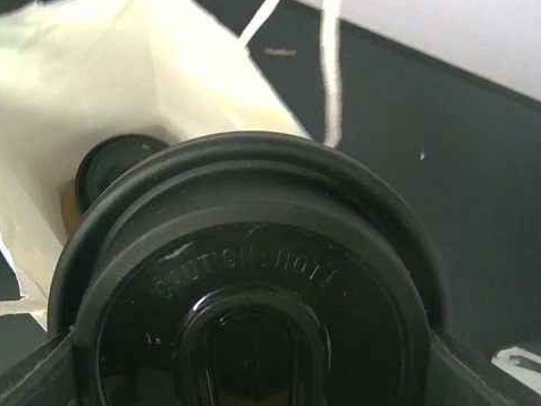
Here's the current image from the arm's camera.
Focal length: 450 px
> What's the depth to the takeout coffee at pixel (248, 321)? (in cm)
9 cm
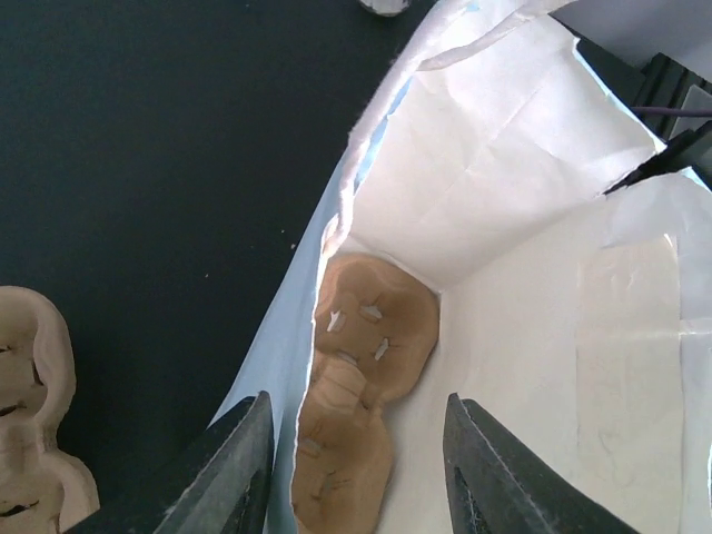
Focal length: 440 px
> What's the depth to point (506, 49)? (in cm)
18 cm
